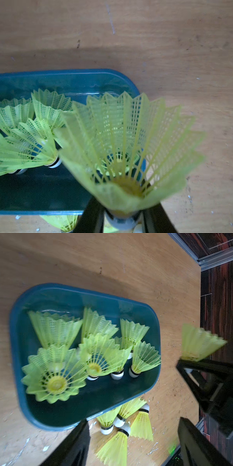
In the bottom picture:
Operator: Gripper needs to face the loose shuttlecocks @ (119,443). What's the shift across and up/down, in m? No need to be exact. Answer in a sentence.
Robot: Jog 0.02 m to the left and 0.20 m down.
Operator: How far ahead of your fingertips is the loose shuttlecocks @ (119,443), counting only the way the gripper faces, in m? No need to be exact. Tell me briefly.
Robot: 0.10 m or so.
